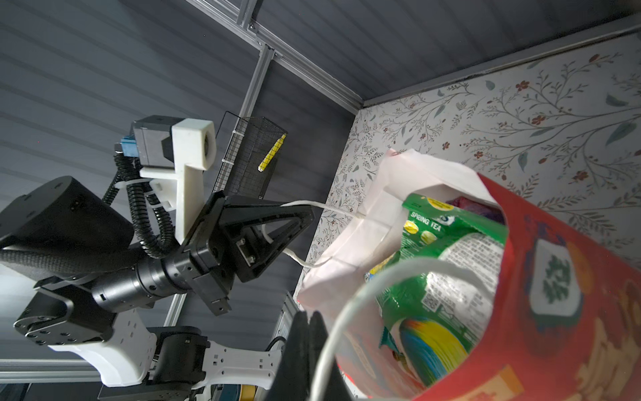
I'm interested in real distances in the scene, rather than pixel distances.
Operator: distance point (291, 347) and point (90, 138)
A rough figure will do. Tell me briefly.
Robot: distance from point (291, 347) to point (90, 138) is roughly 0.75 m
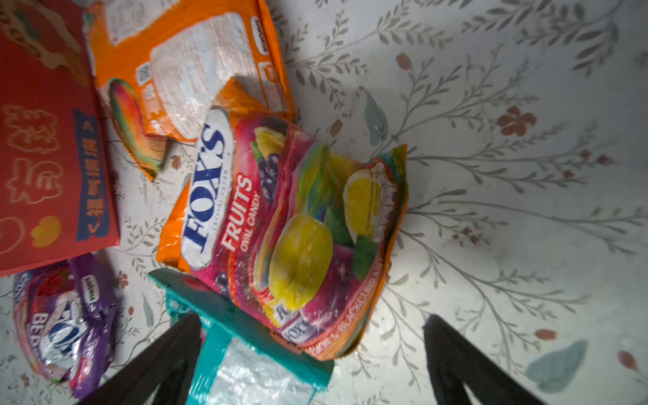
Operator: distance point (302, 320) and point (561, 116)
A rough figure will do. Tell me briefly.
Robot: distance from point (302, 320) to point (561, 116) is roughly 0.16 m
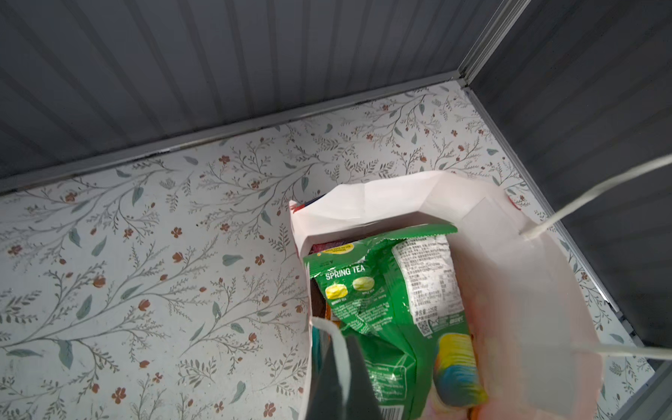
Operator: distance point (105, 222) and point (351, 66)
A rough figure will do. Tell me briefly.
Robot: distance from point (105, 222) to point (351, 66) is roughly 0.52 m
